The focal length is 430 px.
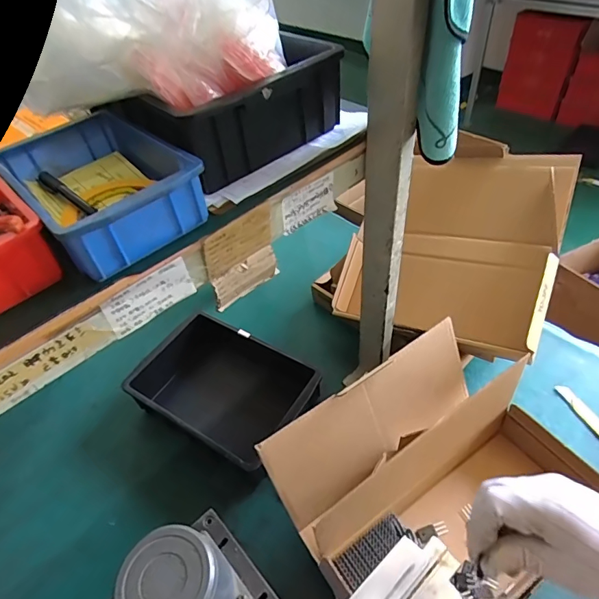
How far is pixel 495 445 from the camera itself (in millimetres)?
629

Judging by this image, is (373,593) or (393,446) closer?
(373,593)

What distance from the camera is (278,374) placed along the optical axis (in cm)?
83.5

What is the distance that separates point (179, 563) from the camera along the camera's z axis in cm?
33.3

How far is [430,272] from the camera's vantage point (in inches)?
30.50

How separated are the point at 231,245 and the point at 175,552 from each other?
272 millimetres

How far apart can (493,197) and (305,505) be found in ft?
2.001

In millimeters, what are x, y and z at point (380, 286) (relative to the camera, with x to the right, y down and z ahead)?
(118, -20, 631)

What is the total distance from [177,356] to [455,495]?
515 millimetres

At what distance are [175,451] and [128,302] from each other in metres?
0.420

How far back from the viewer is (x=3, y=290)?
339 mm

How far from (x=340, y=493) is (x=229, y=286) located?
33.2cm

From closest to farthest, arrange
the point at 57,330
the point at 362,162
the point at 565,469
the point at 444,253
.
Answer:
the point at 57,330, the point at 362,162, the point at 565,469, the point at 444,253

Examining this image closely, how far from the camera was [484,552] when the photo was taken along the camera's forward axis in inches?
12.48

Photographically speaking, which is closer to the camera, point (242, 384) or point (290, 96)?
point (290, 96)

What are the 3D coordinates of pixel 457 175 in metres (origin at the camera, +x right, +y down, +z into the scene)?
(0.301, -0.236, 0.820)

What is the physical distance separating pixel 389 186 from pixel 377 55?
0.141 meters

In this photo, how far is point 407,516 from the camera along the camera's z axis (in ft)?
1.852

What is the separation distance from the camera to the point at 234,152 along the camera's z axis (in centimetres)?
41.8

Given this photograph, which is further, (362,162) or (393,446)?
(393,446)

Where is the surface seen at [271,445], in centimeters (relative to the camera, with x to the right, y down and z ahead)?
(-3.4, 17.7, 52.1)

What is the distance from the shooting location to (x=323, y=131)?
48.9cm

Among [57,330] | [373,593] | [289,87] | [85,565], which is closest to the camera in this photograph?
[373,593]
